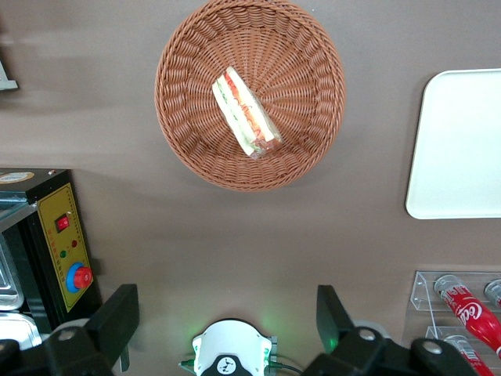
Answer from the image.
The true width of the sandwich near (246, 117) is 5 centimetres.
The vector from the basket near (189, 150) to the sandwich near (246, 117) has a length of 13 centimetres.
Of the sandwich near (246, 117) and the red button near (83, 277), the more remote from the camera is the red button.
